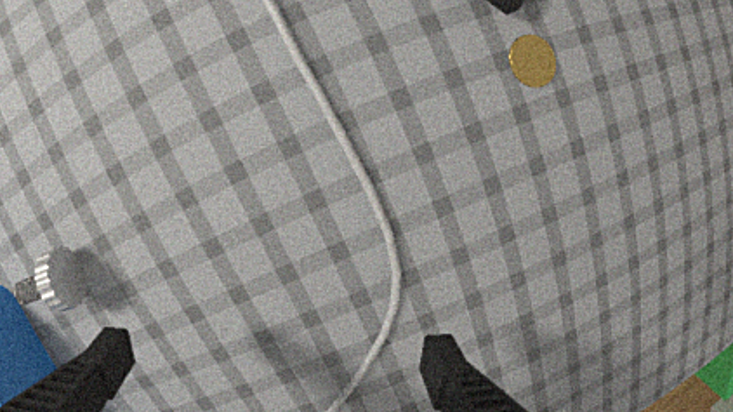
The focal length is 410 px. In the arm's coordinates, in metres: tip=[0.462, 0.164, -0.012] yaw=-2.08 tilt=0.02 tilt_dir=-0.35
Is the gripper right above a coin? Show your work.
Coin: at (532, 61)
Where the gripper would land: (282, 293)
Error right in the image ≈ 0.104 m
Error up in the image ≈ 0.106 m
Image right, in the arm's axes = (cos(yaw), sin(yaw)) = (cos(-2.08), sin(-2.08)) = (-0.487, -0.873)
Image up, in the arm's axes = (-sin(yaw), cos(yaw)) = (0.873, -0.487)
Move = error right * image right + error up * image up = 0.104 * (-0.487, -0.873) + 0.106 * (0.873, -0.487) = (0.042, -0.142) m
New position = tip + move = (0.462, 0.164) + (0.042, -0.142) = (0.504, 0.022) m
Distance to move = sqrt(0.042^2 + (-0.142)^2) = 0.148 m
Lined up (within 0.02 m)? 0.148 >= 0.02, so no
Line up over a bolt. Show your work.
Bolt: at (54, 280)
Where the gripper would land: (282, 293)
Error right in the image ≈ -0.097 m
Error up in the image ≈ 0.013 m
Image right, in the arm's axes = (cos(yaw), sin(yaw)) = (cos(-2.08), sin(-2.08)) = (-0.487, -0.873)
Image up, in the arm's axes = (-sin(yaw), cos(yaw)) = (0.873, -0.487)
Move = error right * image right + error up * image up = -0.097 * (-0.487, -0.873) + 0.013 * (0.873, -0.487) = (0.059, 0.078) m
New position = tip + move = (0.462, 0.164) + (0.059, 0.078) = (0.521, 0.242) m
Distance to move = sqrt(0.059^2 + 0.078^2) = 0.098 m
Lined up to begin with (within 0.02 m)? 0.098 >= 0.02, so no
